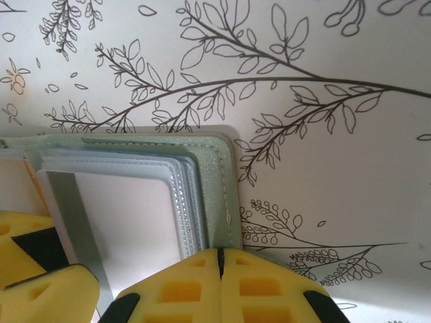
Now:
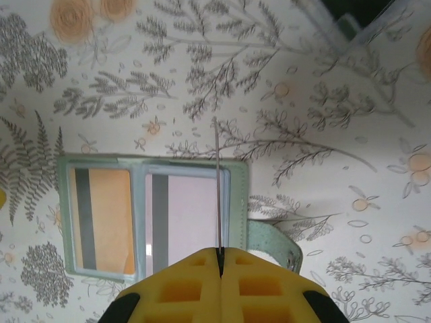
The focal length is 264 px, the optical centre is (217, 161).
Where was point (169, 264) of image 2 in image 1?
[109, 291]
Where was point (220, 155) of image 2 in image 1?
[130, 124]
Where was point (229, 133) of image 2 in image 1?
[135, 76]
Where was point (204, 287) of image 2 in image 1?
on the gripper
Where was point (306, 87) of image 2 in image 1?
out of view
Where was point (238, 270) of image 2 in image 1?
on the gripper
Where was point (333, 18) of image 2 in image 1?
out of view
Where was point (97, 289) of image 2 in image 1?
hidden
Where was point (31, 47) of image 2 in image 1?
out of view
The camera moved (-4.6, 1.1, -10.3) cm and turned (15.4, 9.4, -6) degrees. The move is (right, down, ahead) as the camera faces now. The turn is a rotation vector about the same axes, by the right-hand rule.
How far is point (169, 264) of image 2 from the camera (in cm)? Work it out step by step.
In image 1: (109, 291)
Lens distortion: small
With the camera's turn undone = (109, 291) rotated by (-15.4, -9.4, 6) degrees = (2, 397)
Shift in x = 2 − 169 = -167 px
Pixels from centre = 2 − 217 = -215 px
Depth = (focal length × move right − pixels from centre × move ahead) ÷ shift = (264 × (-4.6) − (-215) × (-10.3)) ÷ (-167) = (-1214.4 − 2214.5) ÷ (-167) = -3428.9 ÷ (-167) = 20.5 cm
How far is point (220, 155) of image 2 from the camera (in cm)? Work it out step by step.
In image 1: (130, 124)
Lens distortion: small
With the camera's turn undone = (130, 124) rotated by (-15.4, -9.4, 6) degrees = (80, 183)
Shift in x = 80 − 220 = -140 px
Pixels from centre = 80 − 217 = -137 px
Depth = (focal length × move right − pixels from centre × move ahead) ÷ shift = (264 × (-4.6) − (-137) × (-10.3)) ÷ (-140) = (-1214.4 − 1411.1) ÷ (-140) = -2625.5 ÷ (-140) = 18.8 cm
